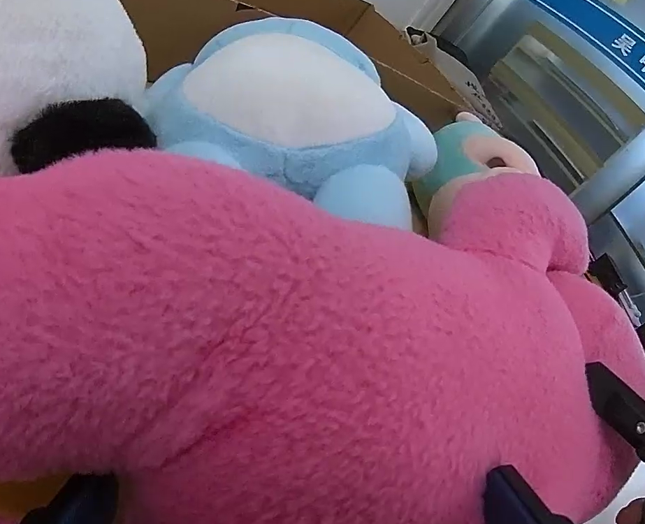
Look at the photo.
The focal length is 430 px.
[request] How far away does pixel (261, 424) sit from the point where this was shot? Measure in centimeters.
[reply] 8.1
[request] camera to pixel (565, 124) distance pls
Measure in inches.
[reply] 32.6
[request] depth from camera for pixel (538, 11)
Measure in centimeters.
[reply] 86.4
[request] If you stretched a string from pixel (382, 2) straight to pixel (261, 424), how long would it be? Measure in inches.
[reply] 46.0
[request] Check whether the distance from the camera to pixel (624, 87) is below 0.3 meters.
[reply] no
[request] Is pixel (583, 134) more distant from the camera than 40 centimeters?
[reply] yes
